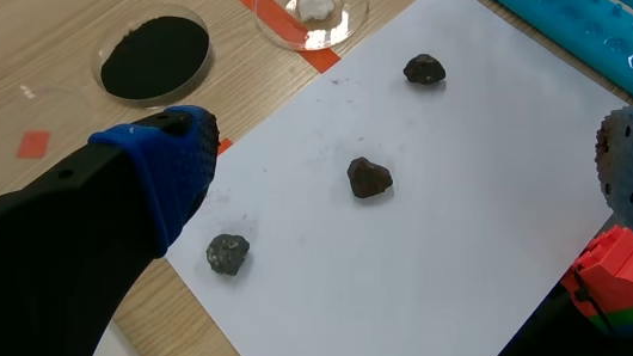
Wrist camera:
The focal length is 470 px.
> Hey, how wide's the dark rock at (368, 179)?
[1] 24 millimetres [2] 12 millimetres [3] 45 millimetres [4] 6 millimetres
[1] 24 millimetres
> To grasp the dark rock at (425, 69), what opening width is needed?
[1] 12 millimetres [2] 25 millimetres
[2] 25 millimetres
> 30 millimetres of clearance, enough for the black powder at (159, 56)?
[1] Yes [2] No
[2] No
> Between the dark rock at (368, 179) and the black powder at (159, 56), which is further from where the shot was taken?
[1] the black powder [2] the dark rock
[1] the black powder
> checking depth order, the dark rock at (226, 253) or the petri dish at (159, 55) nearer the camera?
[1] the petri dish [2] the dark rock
[2] the dark rock
